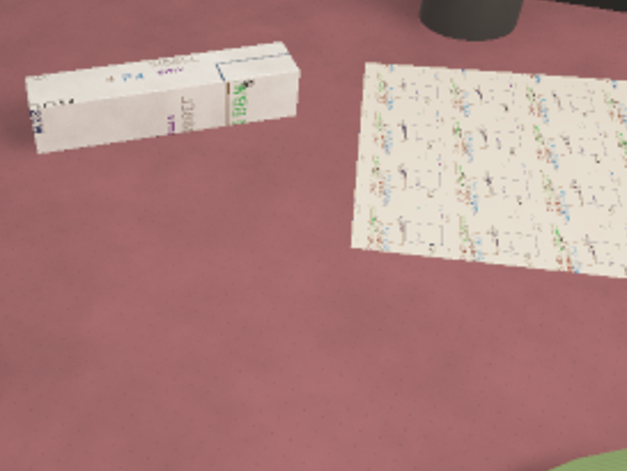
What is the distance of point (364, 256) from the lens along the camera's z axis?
1.496 ft

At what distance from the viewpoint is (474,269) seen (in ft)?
1.494

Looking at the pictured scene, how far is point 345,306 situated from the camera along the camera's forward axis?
0.425m

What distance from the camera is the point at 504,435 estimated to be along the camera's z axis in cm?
37.3

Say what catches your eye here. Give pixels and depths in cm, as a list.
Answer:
- box (161, 97): 51.0 cm
